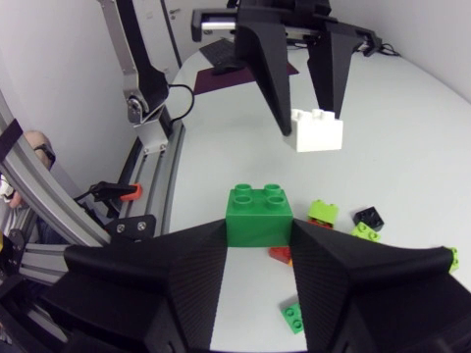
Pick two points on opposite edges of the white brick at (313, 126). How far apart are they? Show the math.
Actual size ≈ 2.6 cm
Edges: (313, 109), (313, 151)
Size in pixels = 151 - 109 = 42 px
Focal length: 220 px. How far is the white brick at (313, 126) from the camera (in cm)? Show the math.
Depth = focal length · actual size / size in pixels = 220 · 2.6 / 42 = 13.6 cm
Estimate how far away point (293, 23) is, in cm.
14.7
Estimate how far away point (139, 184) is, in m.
0.328
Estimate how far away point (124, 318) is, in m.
0.031
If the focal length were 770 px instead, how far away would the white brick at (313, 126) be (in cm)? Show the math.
Depth = focal length · actual size / size in pixels = 770 · 2.6 / 42 = 47.7 cm
